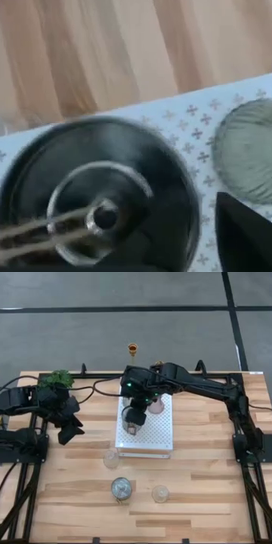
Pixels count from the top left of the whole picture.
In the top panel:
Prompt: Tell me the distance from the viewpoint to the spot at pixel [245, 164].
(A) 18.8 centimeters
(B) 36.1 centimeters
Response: A

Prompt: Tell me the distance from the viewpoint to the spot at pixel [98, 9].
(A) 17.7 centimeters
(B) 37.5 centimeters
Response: B

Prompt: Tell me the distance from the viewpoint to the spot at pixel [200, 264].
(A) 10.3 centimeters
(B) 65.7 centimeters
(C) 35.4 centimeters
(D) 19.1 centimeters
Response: D

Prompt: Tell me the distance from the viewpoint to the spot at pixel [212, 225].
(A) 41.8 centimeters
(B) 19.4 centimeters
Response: B

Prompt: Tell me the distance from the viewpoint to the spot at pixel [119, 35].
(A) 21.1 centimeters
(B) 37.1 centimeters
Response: B

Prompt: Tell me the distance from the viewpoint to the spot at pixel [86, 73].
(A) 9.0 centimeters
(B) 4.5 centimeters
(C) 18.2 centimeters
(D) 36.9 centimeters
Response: D

